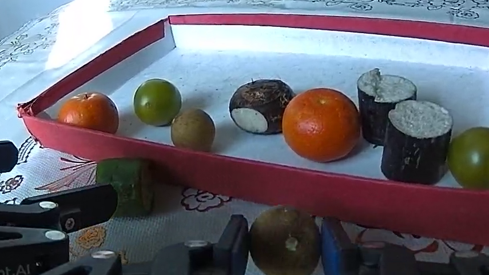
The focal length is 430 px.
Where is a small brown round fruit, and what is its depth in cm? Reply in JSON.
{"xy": [193, 129], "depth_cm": 24.4}
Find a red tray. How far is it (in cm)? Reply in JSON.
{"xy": [462, 67], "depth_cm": 31.2}
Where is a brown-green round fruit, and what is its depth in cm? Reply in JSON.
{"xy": [285, 243], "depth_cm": 13.1}
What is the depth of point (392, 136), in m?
0.202
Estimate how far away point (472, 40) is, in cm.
30.2
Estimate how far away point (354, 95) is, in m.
0.297
